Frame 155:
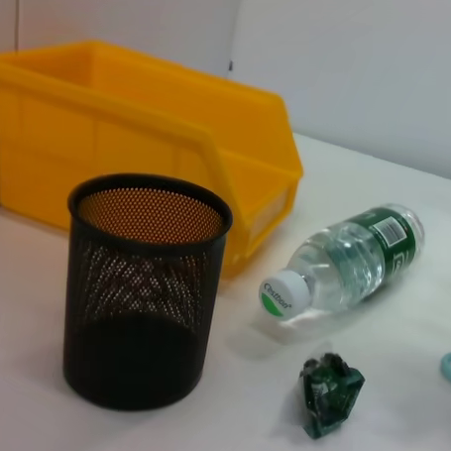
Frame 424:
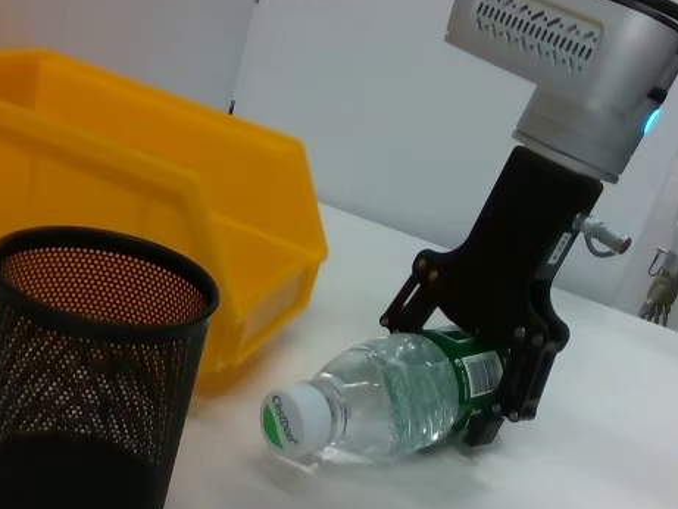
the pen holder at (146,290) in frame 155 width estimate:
75 mm.
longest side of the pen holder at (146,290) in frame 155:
130 mm.
